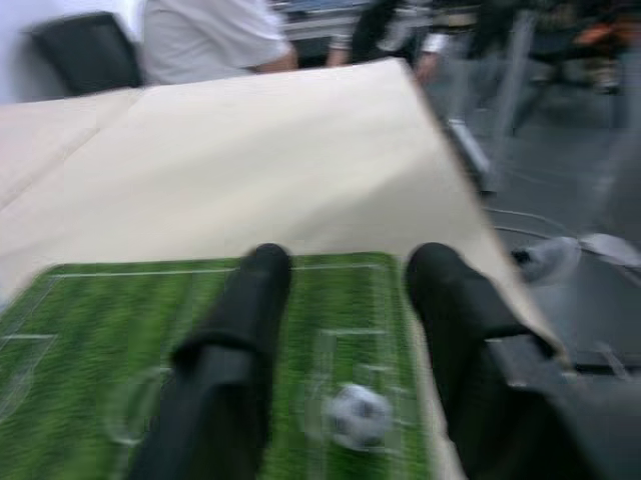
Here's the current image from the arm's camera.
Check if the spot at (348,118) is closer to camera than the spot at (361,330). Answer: no
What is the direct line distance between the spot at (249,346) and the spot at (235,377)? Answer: 0.8 centimeters
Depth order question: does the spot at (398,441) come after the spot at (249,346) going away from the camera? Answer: yes
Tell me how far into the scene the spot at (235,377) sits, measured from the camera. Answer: 7.2 centimeters
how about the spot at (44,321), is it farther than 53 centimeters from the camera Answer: no
